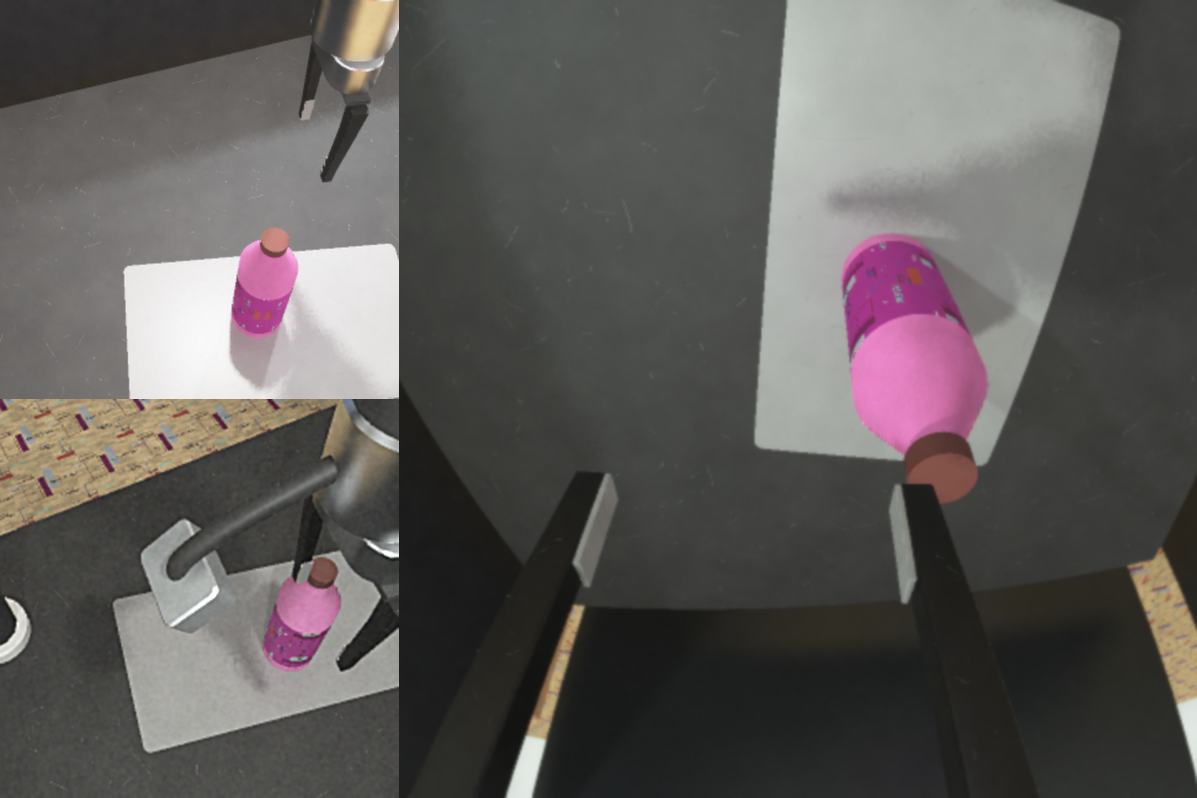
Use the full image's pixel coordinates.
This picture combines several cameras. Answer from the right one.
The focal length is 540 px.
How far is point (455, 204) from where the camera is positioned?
333mm

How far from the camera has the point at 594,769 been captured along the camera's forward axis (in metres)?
0.55

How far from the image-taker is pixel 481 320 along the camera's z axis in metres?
0.40

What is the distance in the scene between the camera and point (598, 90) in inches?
11.44

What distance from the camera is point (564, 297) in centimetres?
38.4

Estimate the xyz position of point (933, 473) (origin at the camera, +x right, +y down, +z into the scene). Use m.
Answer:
(0.055, 0.030, 0.214)

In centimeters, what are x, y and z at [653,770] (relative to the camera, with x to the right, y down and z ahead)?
(-17.7, 46.8, 55.1)

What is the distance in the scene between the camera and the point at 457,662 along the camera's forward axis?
49.6 centimetres

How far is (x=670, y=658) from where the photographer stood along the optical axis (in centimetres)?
68.7

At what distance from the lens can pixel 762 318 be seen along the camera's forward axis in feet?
1.29

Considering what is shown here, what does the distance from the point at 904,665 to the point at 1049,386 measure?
422 millimetres

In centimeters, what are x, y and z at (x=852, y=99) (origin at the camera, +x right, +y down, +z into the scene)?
(3.4, -18.4, 29.5)

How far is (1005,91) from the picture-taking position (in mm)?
286

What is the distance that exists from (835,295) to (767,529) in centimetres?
26.9

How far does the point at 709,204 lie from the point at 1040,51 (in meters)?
0.24

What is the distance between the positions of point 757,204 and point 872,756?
1.977 ft

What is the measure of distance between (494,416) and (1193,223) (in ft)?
2.07
